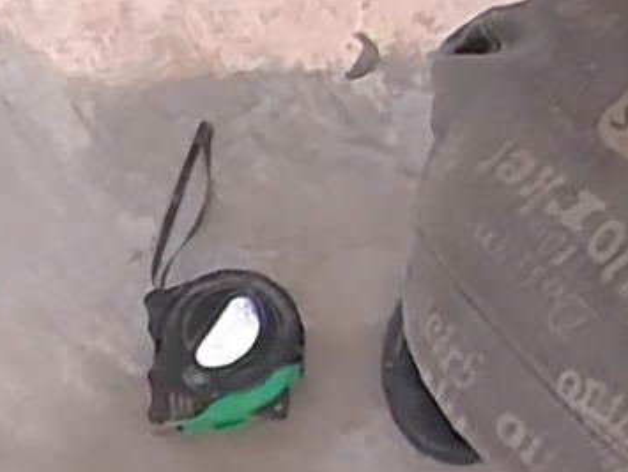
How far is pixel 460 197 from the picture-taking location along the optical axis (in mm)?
229

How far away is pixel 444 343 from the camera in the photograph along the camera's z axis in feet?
0.742

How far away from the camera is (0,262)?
2.012 feet

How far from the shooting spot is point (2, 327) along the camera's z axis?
1.963 feet

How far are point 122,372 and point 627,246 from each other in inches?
16.49

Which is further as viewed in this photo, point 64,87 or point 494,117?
point 64,87

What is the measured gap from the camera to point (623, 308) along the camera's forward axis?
0.208 m

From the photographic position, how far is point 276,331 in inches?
22.20

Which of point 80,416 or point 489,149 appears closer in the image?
point 489,149

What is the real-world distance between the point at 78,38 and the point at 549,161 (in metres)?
0.493

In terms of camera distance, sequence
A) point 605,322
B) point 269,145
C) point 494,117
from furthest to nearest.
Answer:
point 269,145 → point 494,117 → point 605,322

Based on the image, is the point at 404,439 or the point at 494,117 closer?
the point at 494,117

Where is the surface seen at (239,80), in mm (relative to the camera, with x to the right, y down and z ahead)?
(-44, -91, 659)

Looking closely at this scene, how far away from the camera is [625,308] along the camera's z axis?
0.682 ft

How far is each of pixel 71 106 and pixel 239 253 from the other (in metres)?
0.132

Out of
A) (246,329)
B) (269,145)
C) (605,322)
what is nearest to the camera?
(605,322)

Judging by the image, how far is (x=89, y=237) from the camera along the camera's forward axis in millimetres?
619

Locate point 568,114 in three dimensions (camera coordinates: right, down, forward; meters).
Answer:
(0.048, -0.023, 0.217)

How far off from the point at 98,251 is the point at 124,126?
0.077 metres

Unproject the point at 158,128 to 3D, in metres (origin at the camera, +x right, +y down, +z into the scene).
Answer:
(-0.090, -0.062, 0.644)

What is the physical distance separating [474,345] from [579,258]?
0.084 ft

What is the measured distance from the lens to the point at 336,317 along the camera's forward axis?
610 mm

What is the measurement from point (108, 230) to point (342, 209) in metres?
0.130
